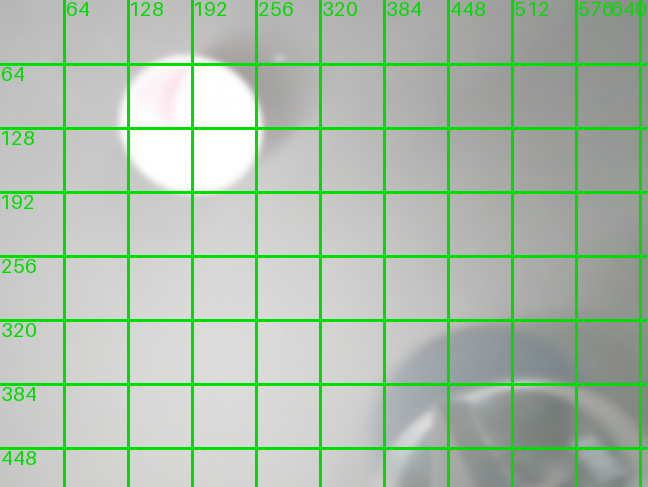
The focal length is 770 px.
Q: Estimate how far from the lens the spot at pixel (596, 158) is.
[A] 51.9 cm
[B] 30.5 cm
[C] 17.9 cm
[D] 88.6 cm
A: A
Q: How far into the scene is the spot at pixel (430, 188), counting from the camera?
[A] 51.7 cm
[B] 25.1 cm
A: A
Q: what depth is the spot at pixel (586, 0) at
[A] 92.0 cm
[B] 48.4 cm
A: B
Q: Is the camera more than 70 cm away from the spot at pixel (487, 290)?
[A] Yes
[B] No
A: B
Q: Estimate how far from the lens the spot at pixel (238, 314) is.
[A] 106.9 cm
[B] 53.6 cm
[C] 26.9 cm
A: B
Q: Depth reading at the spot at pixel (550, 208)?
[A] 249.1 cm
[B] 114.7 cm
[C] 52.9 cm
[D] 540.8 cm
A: C
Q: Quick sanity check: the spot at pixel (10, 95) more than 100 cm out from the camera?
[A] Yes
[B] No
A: B
